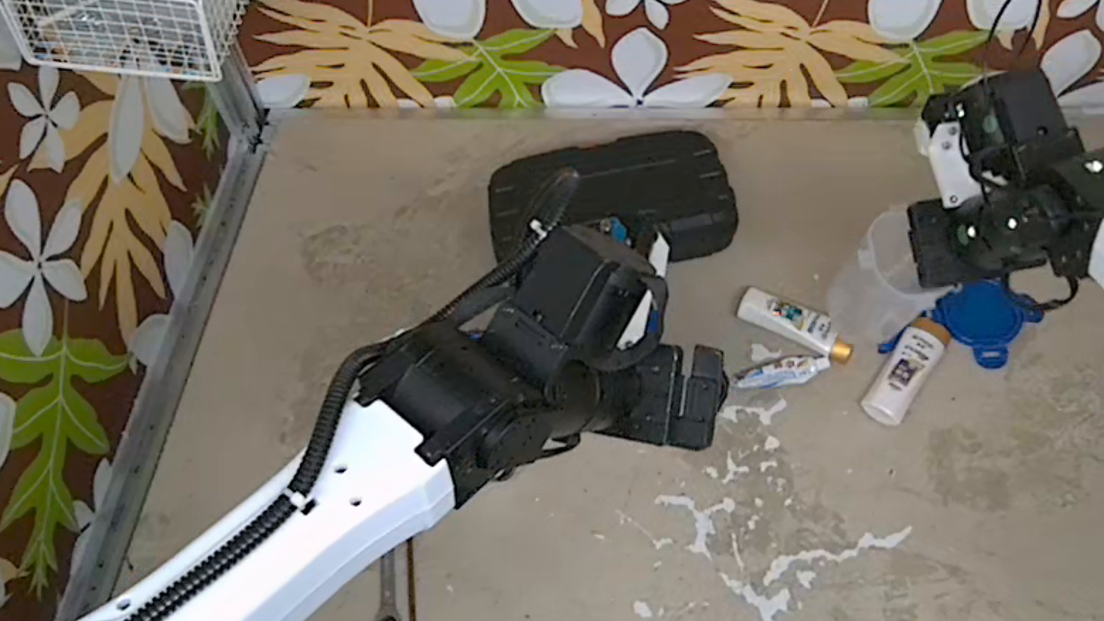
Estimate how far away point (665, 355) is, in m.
0.668
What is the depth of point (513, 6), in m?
1.153
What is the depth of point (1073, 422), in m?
0.987
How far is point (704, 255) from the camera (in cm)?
111.2
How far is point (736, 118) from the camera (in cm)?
124.7
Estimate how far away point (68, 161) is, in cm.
91.9
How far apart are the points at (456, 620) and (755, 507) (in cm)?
27.3
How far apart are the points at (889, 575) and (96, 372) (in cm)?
75.1
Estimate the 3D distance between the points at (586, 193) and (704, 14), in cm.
24.8
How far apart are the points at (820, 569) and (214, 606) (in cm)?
56.9
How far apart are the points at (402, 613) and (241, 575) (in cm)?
46.0
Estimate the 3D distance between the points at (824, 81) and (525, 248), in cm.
42.6
